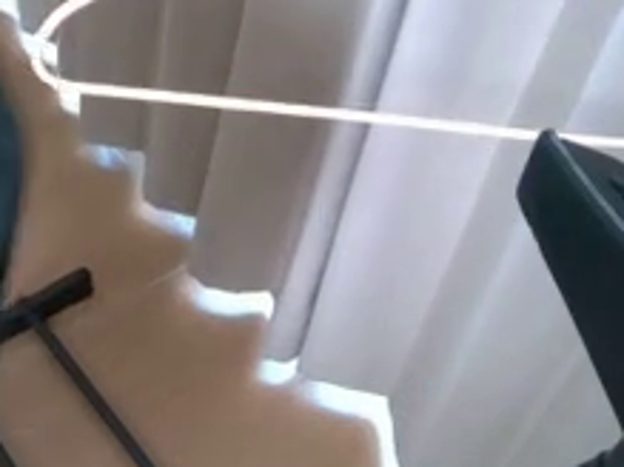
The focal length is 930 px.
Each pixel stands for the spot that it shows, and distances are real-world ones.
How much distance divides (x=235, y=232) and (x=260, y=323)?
7.41 inches

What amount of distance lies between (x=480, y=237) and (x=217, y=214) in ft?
1.55

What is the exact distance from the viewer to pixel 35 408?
1.38 metres

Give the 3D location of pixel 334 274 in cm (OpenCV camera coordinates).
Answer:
(2.7, 5.9, 134.6)

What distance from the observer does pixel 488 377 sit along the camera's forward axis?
1283mm

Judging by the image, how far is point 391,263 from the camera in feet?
4.23

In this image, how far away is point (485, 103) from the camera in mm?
1031

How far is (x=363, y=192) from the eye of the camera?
122.1 centimetres

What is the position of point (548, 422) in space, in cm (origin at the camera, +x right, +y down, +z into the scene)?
(29.0, 24.0, 125.0)

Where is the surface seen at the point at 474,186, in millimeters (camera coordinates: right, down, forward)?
(180, -54, 1115)

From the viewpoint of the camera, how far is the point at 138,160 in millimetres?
1682

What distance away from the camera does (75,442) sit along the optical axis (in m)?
1.36

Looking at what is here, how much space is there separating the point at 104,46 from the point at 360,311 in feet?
1.98

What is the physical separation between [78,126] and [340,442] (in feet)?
2.67

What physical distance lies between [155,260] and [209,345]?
0.650 ft

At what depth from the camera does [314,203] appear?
1.28 metres

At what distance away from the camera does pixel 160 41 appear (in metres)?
1.38

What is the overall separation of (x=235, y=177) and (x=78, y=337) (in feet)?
1.24
